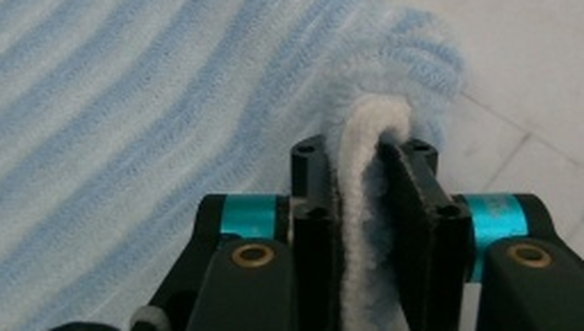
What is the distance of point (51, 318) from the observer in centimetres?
11.2

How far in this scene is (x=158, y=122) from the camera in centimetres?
13.1

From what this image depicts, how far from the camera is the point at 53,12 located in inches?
6.22

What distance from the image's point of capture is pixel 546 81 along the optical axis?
11.8 cm

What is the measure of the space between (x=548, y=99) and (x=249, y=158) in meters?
0.072

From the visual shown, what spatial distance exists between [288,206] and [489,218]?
0.031 m

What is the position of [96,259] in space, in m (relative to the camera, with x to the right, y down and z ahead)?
(-0.045, 0.022, 0.117)

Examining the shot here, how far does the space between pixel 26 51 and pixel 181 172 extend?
71 mm

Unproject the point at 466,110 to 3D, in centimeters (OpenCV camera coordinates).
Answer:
(4.1, -1.3, 11.5)

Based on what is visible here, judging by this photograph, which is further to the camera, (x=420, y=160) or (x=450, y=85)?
(x=450, y=85)

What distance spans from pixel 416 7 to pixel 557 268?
91 millimetres

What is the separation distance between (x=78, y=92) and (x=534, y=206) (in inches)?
4.74

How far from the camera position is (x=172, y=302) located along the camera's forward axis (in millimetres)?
68

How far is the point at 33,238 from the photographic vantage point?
122 mm

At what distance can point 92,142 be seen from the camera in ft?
0.433

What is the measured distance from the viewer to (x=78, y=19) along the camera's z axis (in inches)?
6.09

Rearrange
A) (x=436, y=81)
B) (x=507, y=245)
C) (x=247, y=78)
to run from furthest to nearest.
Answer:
(x=247, y=78) → (x=436, y=81) → (x=507, y=245)

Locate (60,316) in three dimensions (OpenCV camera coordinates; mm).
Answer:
(-51, 33, 112)

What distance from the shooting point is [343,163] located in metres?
0.092

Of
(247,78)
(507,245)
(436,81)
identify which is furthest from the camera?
(247,78)

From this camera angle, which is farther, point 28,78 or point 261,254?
point 28,78

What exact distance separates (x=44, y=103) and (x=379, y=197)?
10.2 cm
